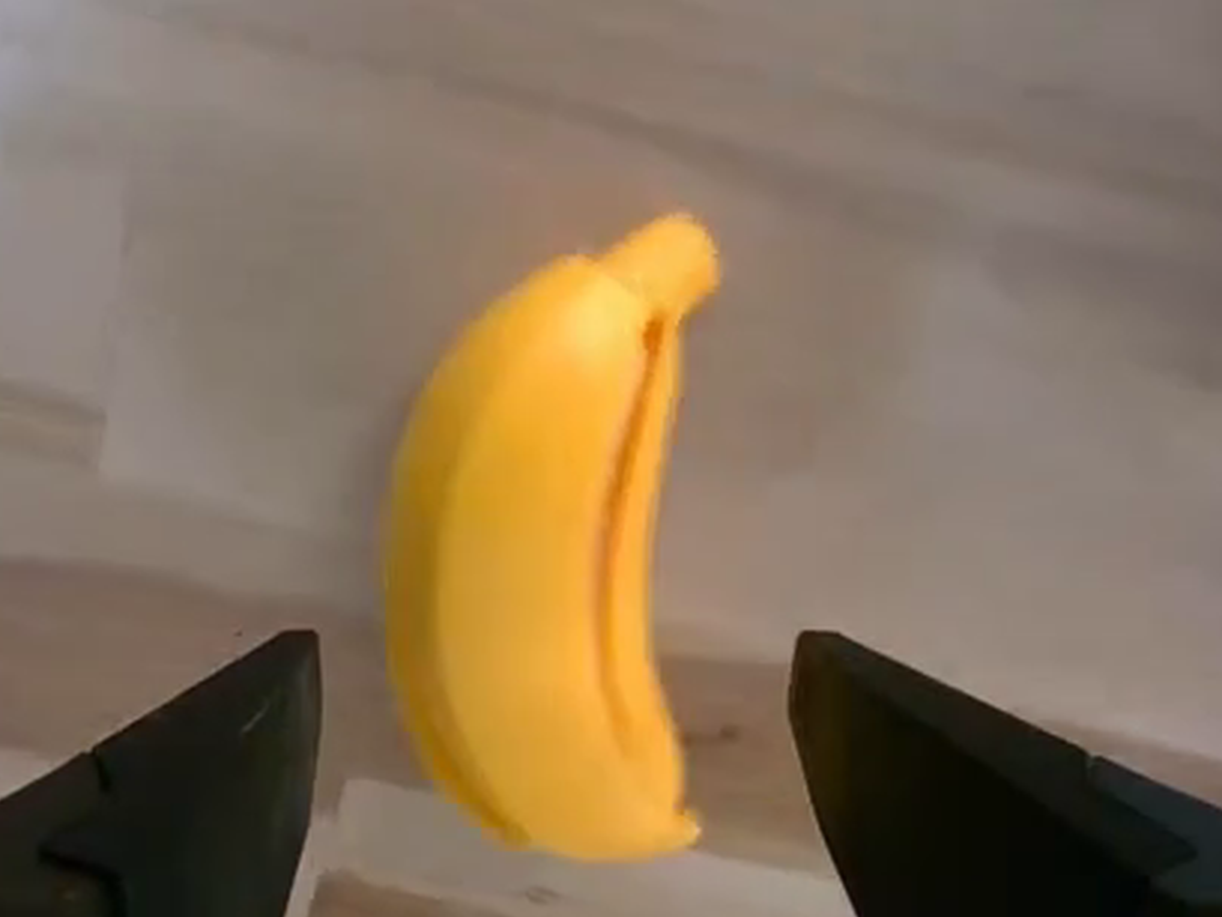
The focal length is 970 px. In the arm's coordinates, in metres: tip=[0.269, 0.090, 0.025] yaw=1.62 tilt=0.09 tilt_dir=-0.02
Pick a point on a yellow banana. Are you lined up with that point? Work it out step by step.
Yellow banana: at (539, 569)
Spot straight below the gripper: (570, 630)
Offset right in the picture: about -0.004 m
Offset up in the picture: about 0.008 m
Picture right, in the arm's axes = (cos(yaw), sin(yaw)) = (cos(1.62), sin(1.62)) = (-0.049, 0.999)
Picture up, in the arm's axes = (-sin(yaw), cos(yaw)) = (-0.999, -0.049)
Move = offset right * picture right + offset up * picture up = -0.004 * (-0.049, 0.999) + 0.008 * (-0.999, -0.049) = (-0.008, -0.004) m
Goal = tip + move = (0.269, 0.090) + (-0.008, -0.004) = (0.261, 0.086) m
Distance to move = sqrt((-0.008)^2 + (-0.004)^2) = 0.009 m
Lined up (within 0.02 m)? 0.009 < 0.02, so yes
